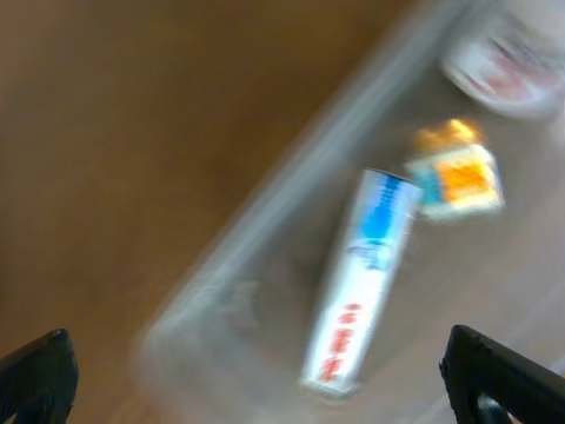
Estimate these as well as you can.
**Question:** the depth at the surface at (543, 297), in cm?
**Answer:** roughly 24.1 centimetres

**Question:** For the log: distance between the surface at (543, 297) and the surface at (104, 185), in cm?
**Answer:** roughly 30.6 centimetres

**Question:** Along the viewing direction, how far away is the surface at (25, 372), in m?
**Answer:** roughly 0.073 metres

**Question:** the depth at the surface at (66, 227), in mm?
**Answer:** roughly 285 millimetres

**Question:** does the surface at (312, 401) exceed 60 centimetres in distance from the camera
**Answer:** no

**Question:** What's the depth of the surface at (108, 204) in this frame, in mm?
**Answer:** roughly 280 millimetres

